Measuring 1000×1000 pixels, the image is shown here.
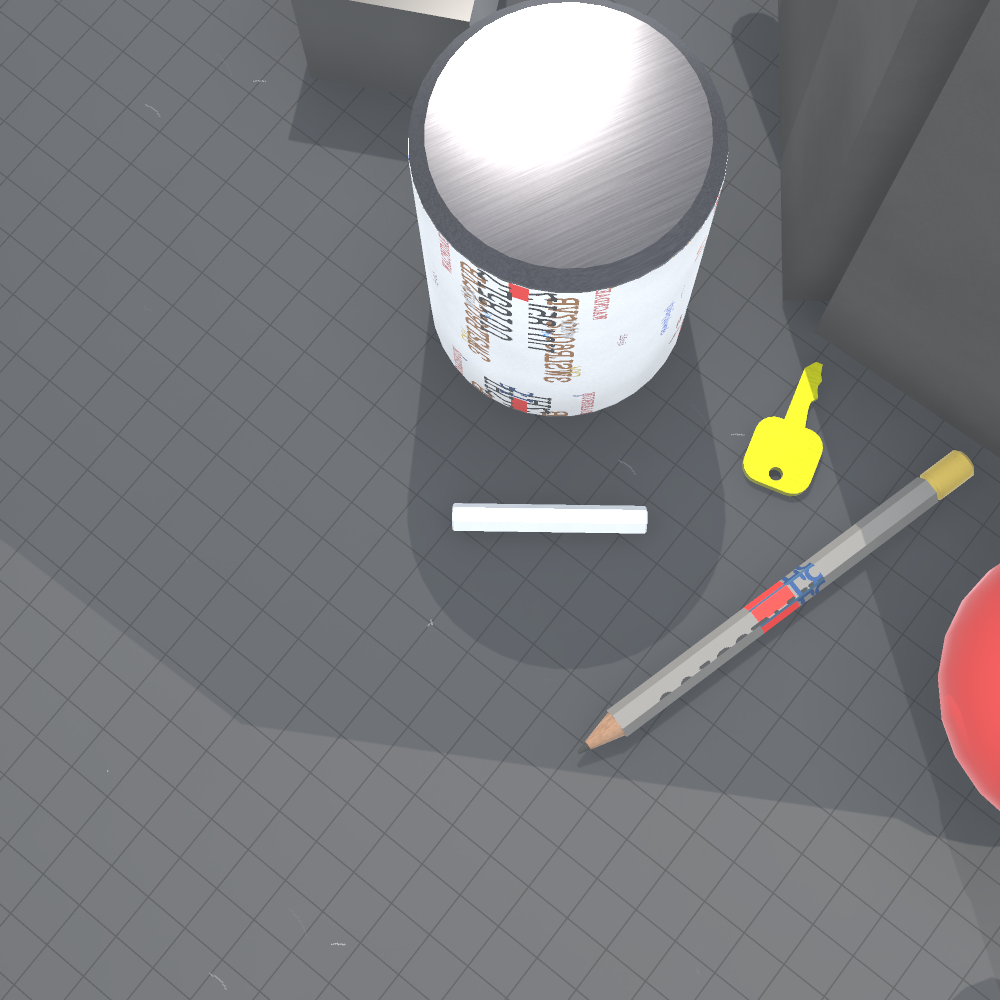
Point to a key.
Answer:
(787, 442)

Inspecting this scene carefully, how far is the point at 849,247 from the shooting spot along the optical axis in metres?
0.438

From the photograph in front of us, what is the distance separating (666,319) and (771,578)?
8.7 centimetres

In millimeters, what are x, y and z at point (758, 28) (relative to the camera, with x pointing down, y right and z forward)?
(-144, 79, 501)

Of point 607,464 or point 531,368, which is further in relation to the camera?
point 607,464

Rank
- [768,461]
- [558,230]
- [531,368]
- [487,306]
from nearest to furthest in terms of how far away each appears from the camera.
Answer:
1. [558,230]
2. [487,306]
3. [531,368]
4. [768,461]

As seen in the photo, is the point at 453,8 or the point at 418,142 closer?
the point at 418,142

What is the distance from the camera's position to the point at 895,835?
17.56 inches

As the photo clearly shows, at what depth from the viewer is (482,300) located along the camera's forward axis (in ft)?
1.290

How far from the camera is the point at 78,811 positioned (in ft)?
1.477

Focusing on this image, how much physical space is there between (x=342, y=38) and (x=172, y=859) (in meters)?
0.236

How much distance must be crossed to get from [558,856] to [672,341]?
0.145 m

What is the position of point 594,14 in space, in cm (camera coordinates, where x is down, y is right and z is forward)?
(-11.3, 2.2, 38.2)

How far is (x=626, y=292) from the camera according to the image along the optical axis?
1.241ft

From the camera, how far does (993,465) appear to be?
46.9 cm

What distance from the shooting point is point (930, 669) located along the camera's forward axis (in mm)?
456

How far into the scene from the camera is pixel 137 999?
439 mm
